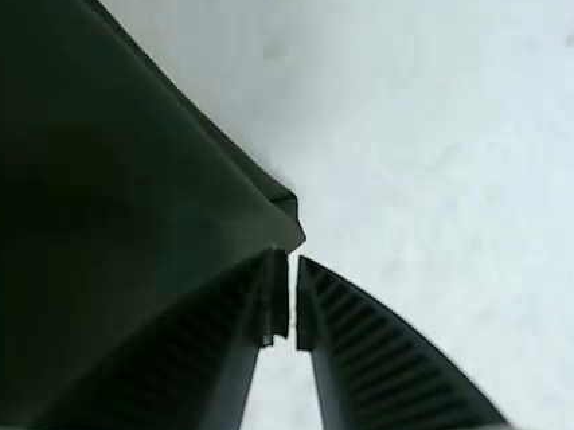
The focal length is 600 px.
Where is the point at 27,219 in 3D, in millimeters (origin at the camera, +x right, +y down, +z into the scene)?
(-63, 1, 153)

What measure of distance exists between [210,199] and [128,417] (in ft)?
0.235

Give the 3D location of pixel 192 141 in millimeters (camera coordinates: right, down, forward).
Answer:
(-23, -18, 148)

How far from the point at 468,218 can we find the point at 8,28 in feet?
0.398

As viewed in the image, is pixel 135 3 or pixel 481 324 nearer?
pixel 135 3

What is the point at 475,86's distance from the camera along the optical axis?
0.499ft

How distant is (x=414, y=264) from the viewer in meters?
0.161

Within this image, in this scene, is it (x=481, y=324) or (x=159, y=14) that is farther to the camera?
(x=481, y=324)

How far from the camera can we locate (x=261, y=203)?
153mm

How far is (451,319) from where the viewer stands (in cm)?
16.6

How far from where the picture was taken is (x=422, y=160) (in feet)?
0.509

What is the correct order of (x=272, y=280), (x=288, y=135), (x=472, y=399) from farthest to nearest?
(x=288, y=135) → (x=272, y=280) → (x=472, y=399)

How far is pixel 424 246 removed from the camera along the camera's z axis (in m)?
0.161

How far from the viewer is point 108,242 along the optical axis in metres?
0.156

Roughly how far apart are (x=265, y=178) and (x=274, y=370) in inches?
2.05

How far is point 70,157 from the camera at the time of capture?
0.148 metres

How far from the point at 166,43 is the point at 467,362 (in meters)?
0.116
